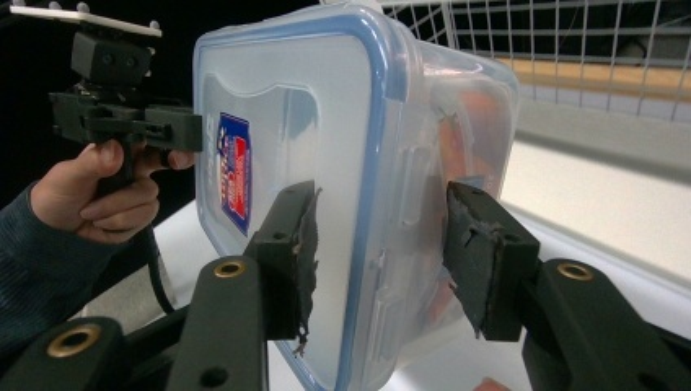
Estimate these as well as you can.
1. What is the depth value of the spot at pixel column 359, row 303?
9.3 cm
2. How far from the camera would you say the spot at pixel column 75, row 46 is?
25.0 cm
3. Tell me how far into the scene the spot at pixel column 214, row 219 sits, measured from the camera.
24.1 cm
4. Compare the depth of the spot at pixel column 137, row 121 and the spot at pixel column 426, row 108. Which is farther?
The spot at pixel column 137, row 121
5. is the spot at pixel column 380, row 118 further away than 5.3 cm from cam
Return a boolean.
True
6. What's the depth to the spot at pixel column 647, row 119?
32.8 cm
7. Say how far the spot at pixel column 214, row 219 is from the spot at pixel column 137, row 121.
7.7 cm
